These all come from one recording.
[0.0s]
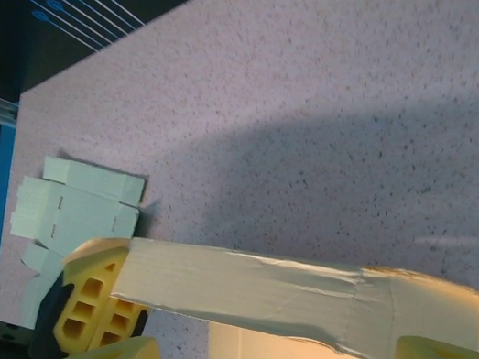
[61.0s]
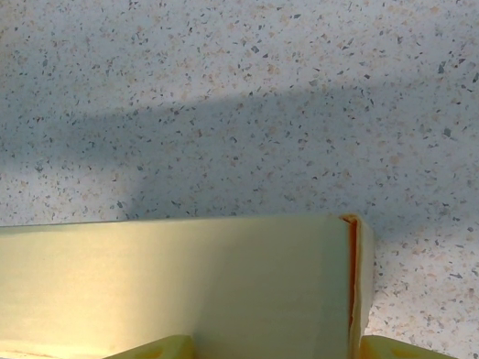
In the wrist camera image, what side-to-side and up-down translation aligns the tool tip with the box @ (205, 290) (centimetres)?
left 1.8 cm and up 1.5 cm
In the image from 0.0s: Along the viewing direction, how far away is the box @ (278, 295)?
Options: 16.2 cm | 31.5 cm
16.2 cm
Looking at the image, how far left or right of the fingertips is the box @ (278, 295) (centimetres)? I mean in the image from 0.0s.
right 0.2 cm
